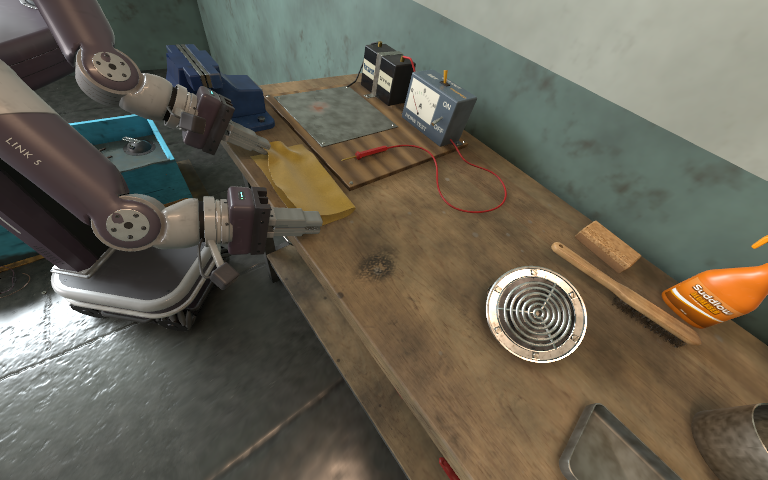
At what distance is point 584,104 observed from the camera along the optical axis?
595 mm

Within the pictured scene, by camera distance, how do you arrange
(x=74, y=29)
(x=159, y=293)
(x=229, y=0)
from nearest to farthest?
(x=74, y=29) → (x=159, y=293) → (x=229, y=0)

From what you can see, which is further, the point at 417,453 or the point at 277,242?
the point at 277,242

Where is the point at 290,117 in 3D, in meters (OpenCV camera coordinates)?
(-0.231, -0.303, 0.682)

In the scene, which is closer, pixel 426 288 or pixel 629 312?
pixel 426 288

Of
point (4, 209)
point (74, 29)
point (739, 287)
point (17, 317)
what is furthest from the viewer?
point (17, 317)

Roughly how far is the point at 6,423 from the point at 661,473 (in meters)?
1.688

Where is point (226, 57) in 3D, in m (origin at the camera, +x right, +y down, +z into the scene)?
(-1.271, -1.473, 2.229)

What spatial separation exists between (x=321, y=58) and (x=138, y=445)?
1.631m

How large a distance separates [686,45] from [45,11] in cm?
93.5

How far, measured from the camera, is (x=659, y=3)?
1.522ft

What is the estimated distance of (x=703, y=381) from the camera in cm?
45.2

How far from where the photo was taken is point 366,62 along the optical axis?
80.6cm

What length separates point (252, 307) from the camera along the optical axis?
4.153ft

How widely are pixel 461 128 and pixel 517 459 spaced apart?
0.682 m

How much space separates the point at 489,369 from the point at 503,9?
2.521 feet

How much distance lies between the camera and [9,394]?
935 mm

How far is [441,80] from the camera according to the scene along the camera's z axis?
27.37 inches

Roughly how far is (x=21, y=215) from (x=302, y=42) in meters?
1.203

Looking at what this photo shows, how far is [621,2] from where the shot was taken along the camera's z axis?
0.496 m

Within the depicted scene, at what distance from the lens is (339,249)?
1.573 feet

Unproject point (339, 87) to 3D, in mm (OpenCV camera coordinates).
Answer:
(-133, -455, 824)

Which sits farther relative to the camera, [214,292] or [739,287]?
[214,292]
